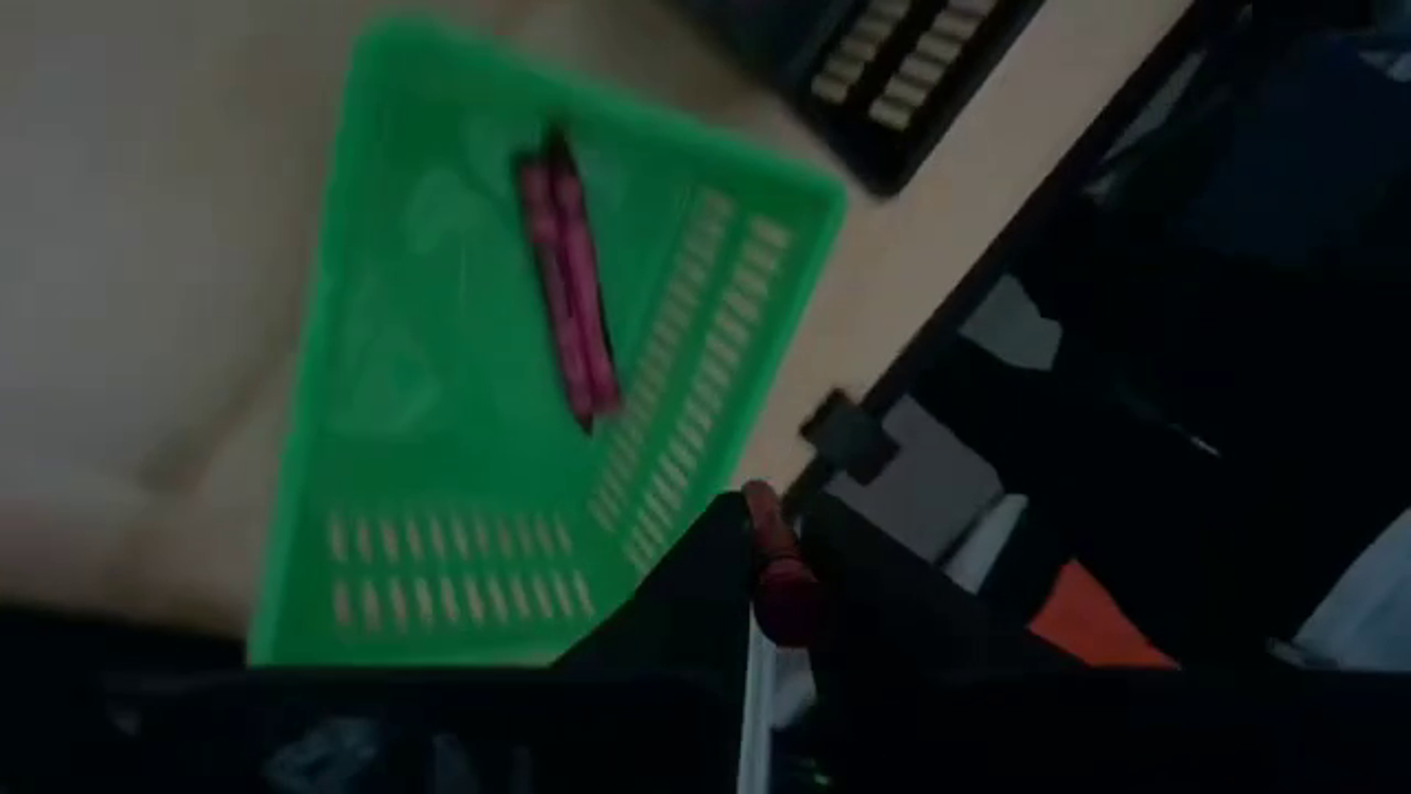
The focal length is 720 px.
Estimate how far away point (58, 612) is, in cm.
19.5
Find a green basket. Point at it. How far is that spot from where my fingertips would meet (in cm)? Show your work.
Where the fingertips would meet: pixel (776, 527), depth ≈ 11.0 cm
Green basket: pixel (477, 526), depth ≈ 23.3 cm
Ahead = object depth − fingertip depth = 23.3 − 11.0 = 12.3 cm
Right of the fingertips ≈ -8.6 cm
Down from the fingertips ≈ 2.1 cm
Straight-line distance = √(ahead² + right² + down²) = √(12.3² + (-8.6)² + 2.1²) = 15.2 cm
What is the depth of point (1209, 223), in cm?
31.7
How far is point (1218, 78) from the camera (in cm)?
28.0
